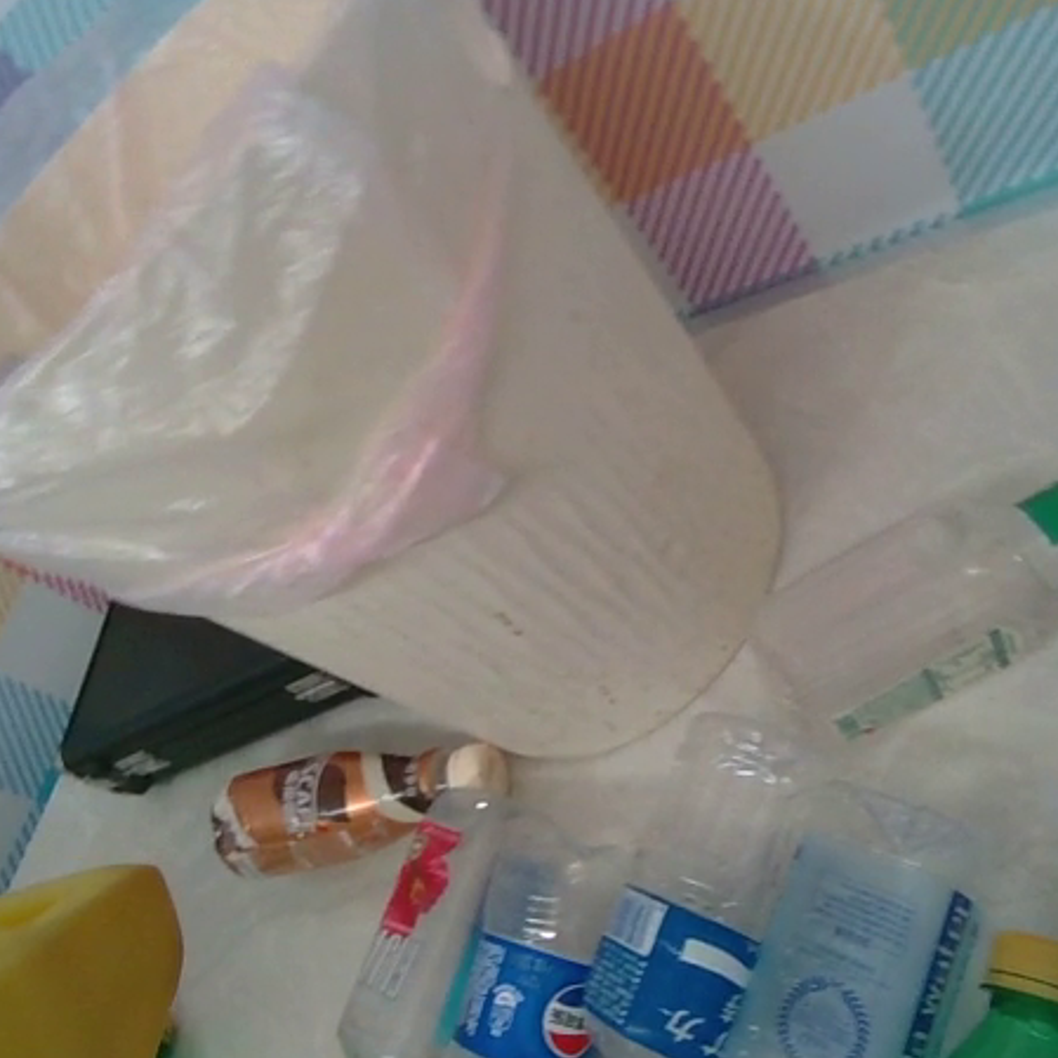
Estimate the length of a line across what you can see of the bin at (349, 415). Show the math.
Real span ≈ 36.1 cm
Edges: (22, 193), (771, 478)
Apparent span = √((771 − 22)² + (478 − 193)²) = 801 px
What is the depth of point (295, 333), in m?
0.236
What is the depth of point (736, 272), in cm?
58.2
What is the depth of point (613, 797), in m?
0.439
